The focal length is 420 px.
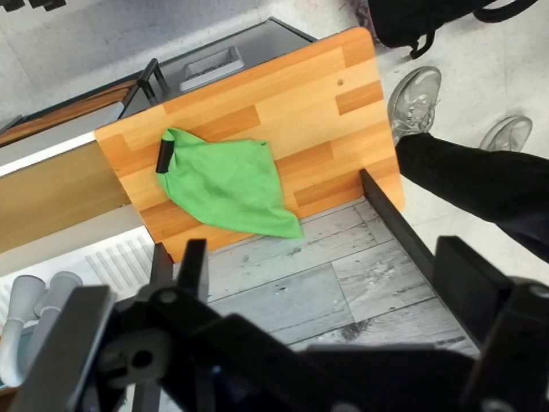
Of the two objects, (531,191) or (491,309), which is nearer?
(491,309)

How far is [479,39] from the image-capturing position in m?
1.110

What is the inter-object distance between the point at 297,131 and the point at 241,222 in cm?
14.8

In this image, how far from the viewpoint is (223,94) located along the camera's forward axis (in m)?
0.555

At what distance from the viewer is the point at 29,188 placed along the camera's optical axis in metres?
0.688

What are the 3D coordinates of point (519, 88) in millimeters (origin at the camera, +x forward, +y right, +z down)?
(1191, 671, -323)

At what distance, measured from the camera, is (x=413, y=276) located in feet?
1.563

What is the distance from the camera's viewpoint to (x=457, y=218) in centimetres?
138.8

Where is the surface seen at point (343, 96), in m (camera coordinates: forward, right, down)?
(0.563, 0.091, -0.145)

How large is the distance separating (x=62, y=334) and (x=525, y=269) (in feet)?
5.522

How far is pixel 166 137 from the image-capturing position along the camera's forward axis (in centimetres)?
55.2

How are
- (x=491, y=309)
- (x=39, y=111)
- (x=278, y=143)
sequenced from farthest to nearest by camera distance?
(x=39, y=111) → (x=278, y=143) → (x=491, y=309)

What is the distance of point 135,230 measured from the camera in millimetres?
669

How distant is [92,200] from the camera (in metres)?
0.723

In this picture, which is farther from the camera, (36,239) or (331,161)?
(36,239)

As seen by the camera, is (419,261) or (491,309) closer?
(491,309)

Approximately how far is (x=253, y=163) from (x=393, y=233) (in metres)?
0.201

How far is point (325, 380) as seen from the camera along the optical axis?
0.075m

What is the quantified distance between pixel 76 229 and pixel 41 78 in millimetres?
525

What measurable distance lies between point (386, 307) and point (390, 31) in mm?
724

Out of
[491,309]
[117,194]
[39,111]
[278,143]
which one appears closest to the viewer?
[491,309]

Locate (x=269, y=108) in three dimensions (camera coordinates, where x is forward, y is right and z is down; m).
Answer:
(0.565, -0.008, -0.131)

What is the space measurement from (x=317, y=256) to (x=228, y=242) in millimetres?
162
